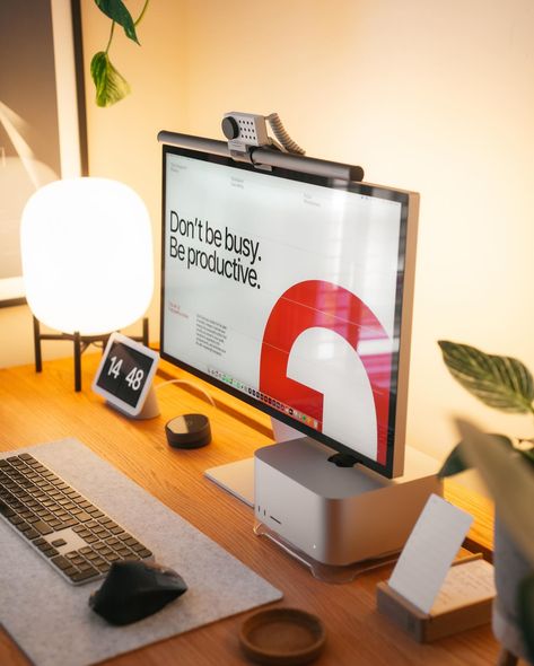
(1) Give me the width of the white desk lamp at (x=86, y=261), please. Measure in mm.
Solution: 204mm.
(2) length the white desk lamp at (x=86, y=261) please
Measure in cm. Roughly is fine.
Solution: 34cm.
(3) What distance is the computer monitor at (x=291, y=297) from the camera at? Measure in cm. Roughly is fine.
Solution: 194cm.
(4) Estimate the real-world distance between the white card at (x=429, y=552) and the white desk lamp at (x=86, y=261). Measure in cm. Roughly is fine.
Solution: 88cm.
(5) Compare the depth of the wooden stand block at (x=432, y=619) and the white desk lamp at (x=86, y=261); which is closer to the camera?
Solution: The wooden stand block.
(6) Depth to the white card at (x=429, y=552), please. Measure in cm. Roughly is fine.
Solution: 170cm.
